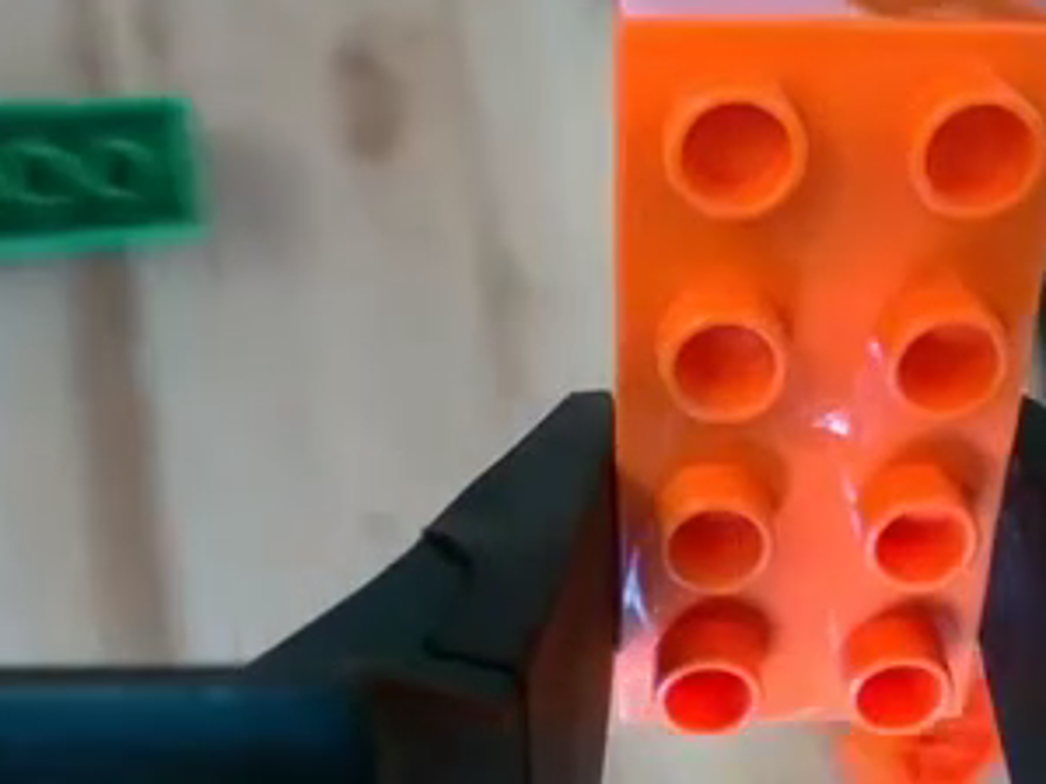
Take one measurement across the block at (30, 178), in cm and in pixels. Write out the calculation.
Actual size ≈ 3.4 cm
Edges: (29, 104), (32, 258)
Size in the image = √((32 − 29)² + (258 − 104)²) = 154 px
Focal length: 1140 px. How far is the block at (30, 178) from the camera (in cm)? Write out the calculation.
Depth = focal length × actual size ÷ size in the image = 1140 × 3.4 ÷ 154 = 25.2 cm
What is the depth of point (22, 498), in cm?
25.1
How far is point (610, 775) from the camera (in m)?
0.319
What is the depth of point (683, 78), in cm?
7.6
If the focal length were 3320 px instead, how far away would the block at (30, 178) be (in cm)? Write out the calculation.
Depth = focal length × actual size ÷ size in the image = 3320 × 3.4 ÷ 154 = 73.3 cm
